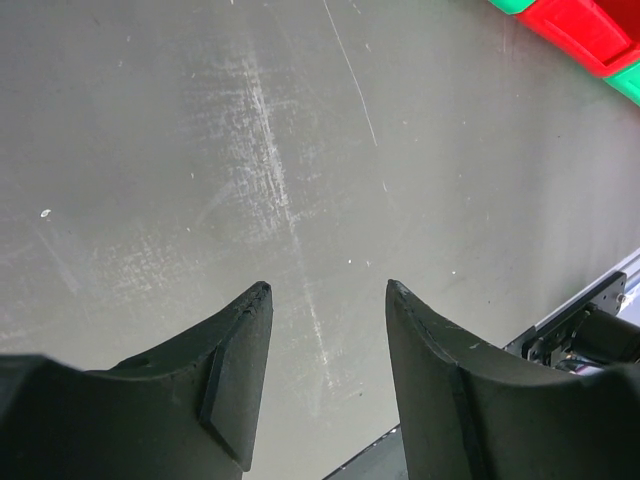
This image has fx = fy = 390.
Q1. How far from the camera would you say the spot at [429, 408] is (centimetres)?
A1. Its depth is about 8.4 centimetres.

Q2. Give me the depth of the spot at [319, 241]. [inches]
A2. Looks like 9.6 inches.

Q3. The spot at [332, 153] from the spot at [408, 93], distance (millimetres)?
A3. Close to 64 millimetres.

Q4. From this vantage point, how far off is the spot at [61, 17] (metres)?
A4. I'd estimate 0.146 metres.

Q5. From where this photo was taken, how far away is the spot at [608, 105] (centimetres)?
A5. Somewhere near 36.3 centimetres.

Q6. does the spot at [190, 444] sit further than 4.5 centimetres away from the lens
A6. Yes

